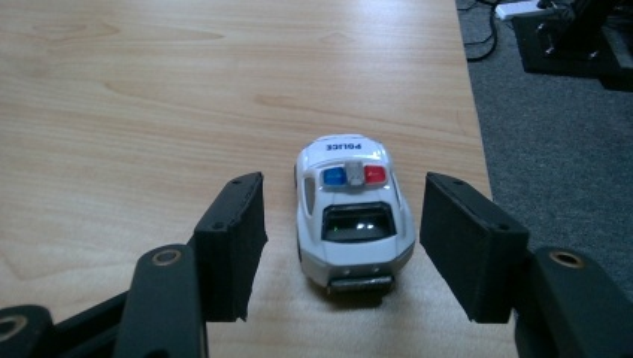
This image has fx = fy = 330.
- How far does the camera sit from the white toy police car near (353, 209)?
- 10.6 centimeters
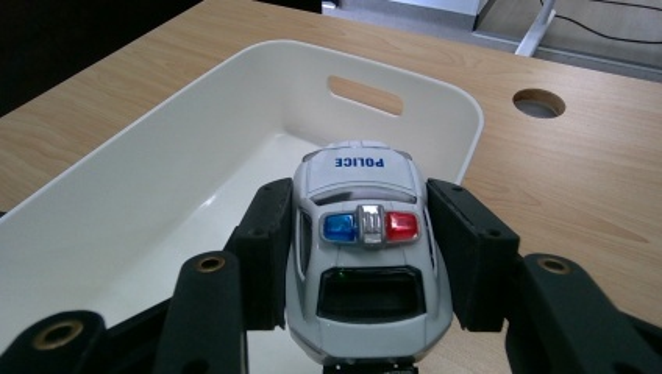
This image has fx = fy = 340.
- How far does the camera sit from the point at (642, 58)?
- 139.4 centimeters
